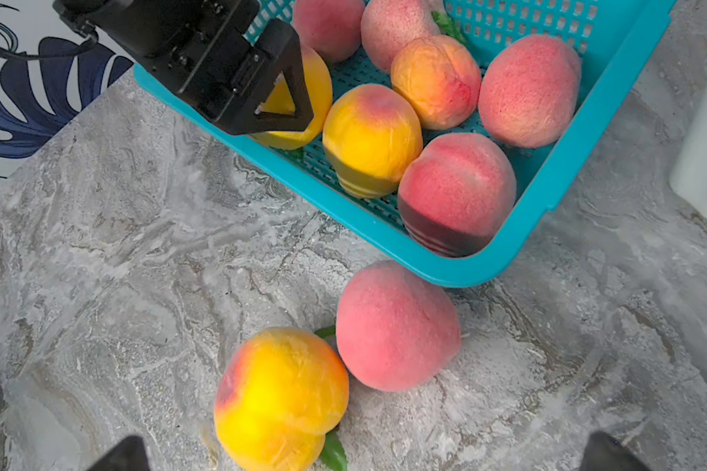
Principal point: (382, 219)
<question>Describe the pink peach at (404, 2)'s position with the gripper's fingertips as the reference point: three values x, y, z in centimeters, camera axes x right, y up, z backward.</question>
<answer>(2.9, 21.4, -27.4)</answer>
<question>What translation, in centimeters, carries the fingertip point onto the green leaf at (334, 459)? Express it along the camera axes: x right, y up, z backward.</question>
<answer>(-2.3, -9.9, -18.8)</answer>
